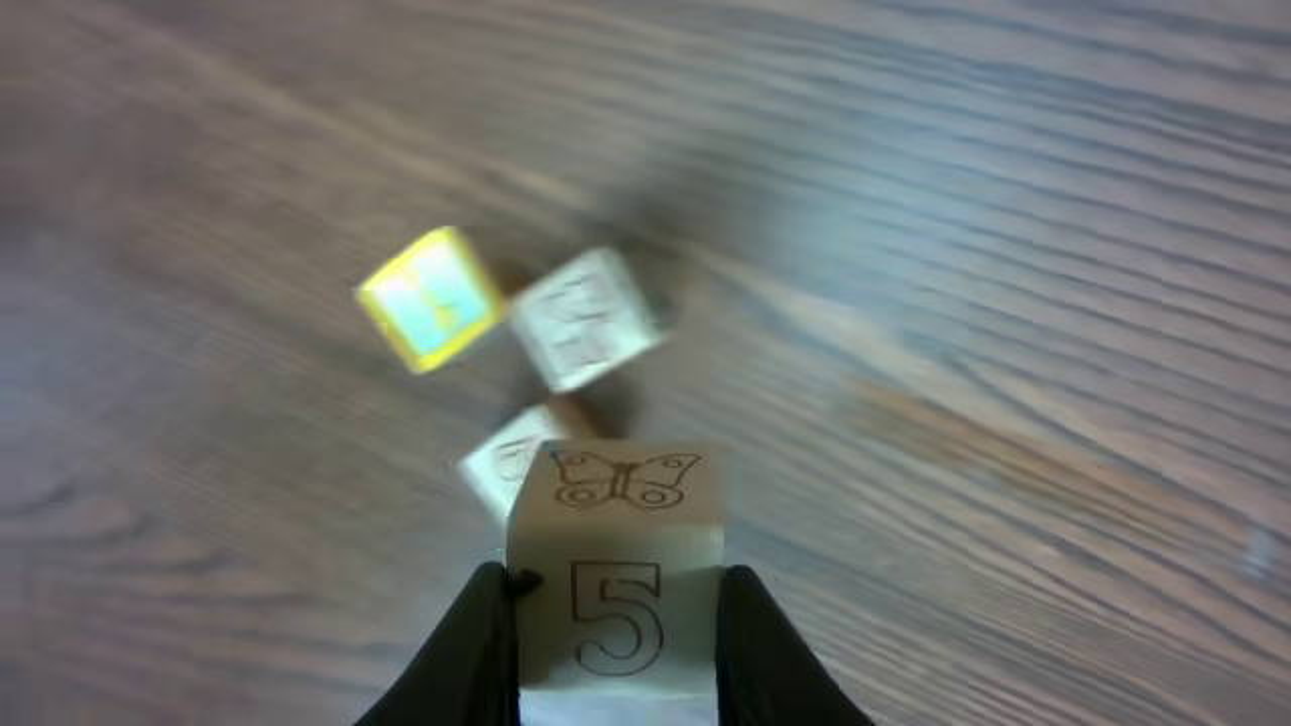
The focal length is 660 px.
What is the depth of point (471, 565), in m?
0.219
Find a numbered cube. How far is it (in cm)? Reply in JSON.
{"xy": [616, 531], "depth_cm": 8.6}
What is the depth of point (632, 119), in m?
0.192
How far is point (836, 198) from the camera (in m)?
0.188
